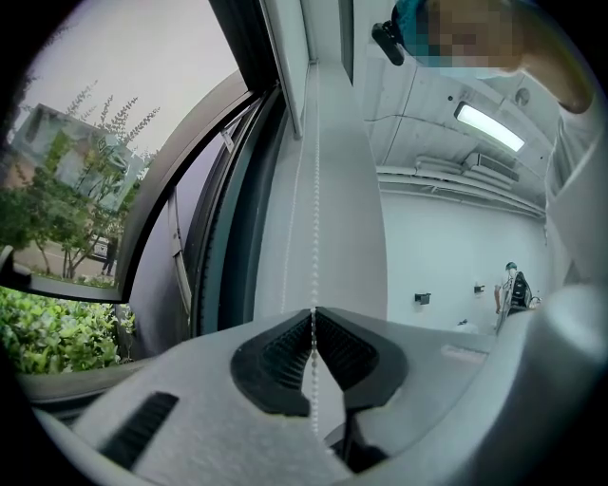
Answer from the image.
What is the distance between the camera and the surface at (423, 256)? Tell me briefly.
149.2 cm from the camera.

what depth is the surface at (359, 180) at
Tell me briefly.
Roughly 26.7 cm.

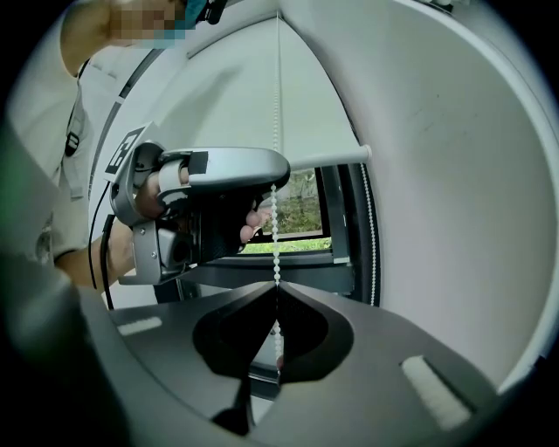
What is the distance between the camera and the surface at (364, 262)? Tell me briefly.
20.5 cm from the camera.

what depth is the surface at (355, 253) at
Tell me briefly.
Roughly 23.9 cm.

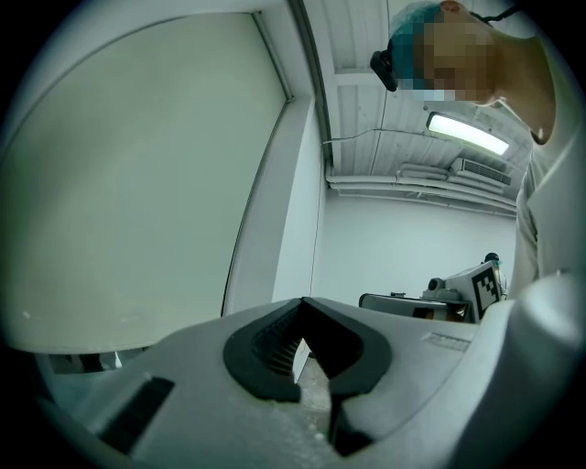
What is the distance between the camera and the surface at (389, 293)? Tell me briefly.
149.2 cm from the camera.

what depth is the surface at (288, 259) at
Tell me briefly.
Roughly 61.1 cm.

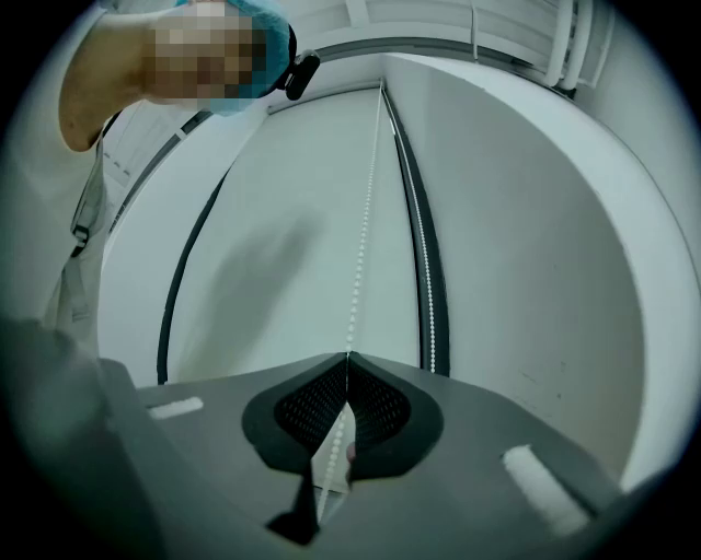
What is the distance between the camera and the surface at (393, 377)? Tell me briefly.
7.4 cm from the camera.

what depth is the surface at (319, 398) at
Tell me briefly.
Roughly 7.5 cm.

